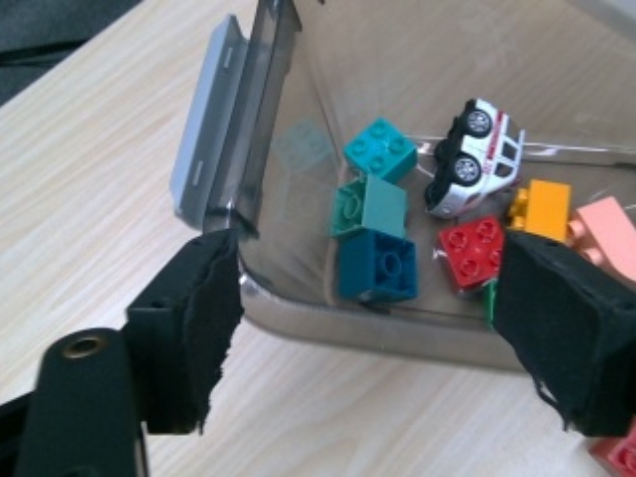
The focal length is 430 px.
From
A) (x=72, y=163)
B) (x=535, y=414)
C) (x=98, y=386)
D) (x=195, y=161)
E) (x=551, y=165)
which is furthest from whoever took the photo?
(x=72, y=163)

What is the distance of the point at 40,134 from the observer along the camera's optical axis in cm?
33.2

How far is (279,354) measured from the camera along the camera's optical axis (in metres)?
0.25

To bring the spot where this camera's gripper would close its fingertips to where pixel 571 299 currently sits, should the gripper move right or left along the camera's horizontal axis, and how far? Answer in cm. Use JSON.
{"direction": "right", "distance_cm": 3.1}

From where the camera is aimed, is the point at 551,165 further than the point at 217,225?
Yes

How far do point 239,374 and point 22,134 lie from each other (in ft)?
0.84

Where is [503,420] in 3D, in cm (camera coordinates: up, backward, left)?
(-9.3, -21.6, -9.5)

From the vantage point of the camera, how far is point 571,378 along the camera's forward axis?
0.07 meters

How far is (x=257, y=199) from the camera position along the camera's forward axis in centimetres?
15.1

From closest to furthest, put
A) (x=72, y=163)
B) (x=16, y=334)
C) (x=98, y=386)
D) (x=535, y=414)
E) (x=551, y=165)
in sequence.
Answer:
1. (x=98, y=386)
2. (x=535, y=414)
3. (x=551, y=165)
4. (x=16, y=334)
5. (x=72, y=163)

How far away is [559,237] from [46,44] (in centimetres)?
150.6

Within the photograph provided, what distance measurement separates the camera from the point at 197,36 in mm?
339

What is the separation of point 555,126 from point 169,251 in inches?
10.10

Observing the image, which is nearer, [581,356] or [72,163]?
[581,356]

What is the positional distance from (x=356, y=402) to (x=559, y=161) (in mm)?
185

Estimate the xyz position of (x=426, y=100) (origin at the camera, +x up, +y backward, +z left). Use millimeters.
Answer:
(92, -285, -72)

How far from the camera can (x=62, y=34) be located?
127.6 centimetres

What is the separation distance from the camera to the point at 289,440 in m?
0.23

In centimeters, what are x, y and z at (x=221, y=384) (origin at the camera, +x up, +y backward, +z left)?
(-8.3, -24.6, 5.5)

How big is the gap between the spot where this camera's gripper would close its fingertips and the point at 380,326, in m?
0.02

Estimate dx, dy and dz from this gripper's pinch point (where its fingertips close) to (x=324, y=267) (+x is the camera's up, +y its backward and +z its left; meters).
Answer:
(-0.009, -0.138, 0.009)

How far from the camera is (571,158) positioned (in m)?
0.25

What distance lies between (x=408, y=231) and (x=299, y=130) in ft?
0.33

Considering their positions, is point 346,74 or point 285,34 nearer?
point 285,34

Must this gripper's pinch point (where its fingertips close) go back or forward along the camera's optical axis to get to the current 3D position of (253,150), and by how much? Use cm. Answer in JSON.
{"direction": "forward", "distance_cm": 3.4}

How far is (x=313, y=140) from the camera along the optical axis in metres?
0.21

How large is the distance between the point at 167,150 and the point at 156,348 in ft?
0.86
